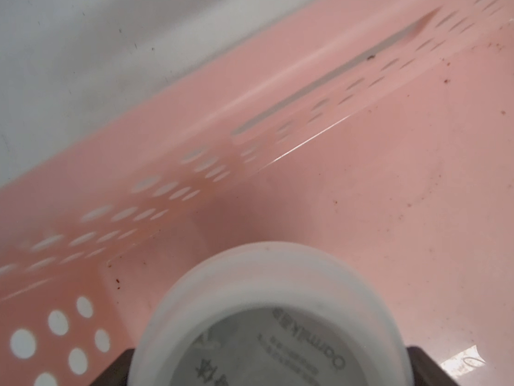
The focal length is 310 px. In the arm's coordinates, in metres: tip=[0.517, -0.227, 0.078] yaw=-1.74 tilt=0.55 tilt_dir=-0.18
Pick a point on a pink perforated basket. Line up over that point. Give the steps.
Pink perforated basket: at (438, 130)
Spot straight below the gripper: (254, 353)
Error right in the image ≈ 0.090 m
Error up in the image ≈ 0.076 m
Image right, in the arm's axes = (cos(yaw), sin(yaw)) = (cos(-1.74), sin(-1.74)) = (-0.168, -0.986)
Image up, in the arm's axes = (-sin(yaw), cos(yaw)) = (0.986, -0.168)
Move = error right · image right + error up · image up = 0.090 · (-0.168, -0.986) + 0.076 · (0.986, -0.168) = (0.060, -0.102) m
Goal = tip + move = (0.517, -0.227) + (0.060, -0.102) = (0.577, -0.329) m
Length of the move = √(0.060² + (-0.102)²) = 0.118 m
Lined up to begin with (within 0.02 m)? 0.118 ≥ 0.02, so no
